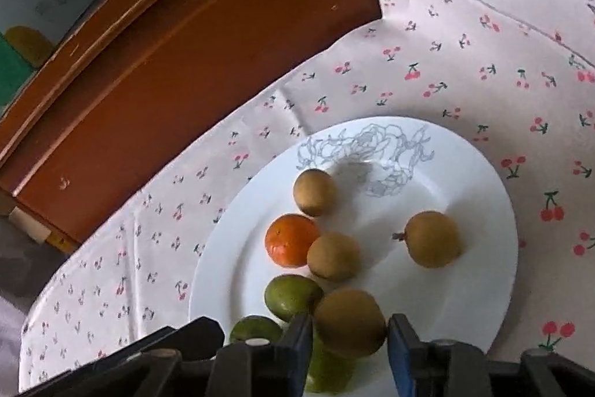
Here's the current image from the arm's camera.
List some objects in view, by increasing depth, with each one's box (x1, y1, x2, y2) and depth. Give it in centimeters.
1. green round fruit: [306, 335, 356, 395], 18.6 cm
2. green round fruit: [264, 274, 324, 322], 21.6 cm
3. orange round fruit: [264, 214, 320, 268], 23.8 cm

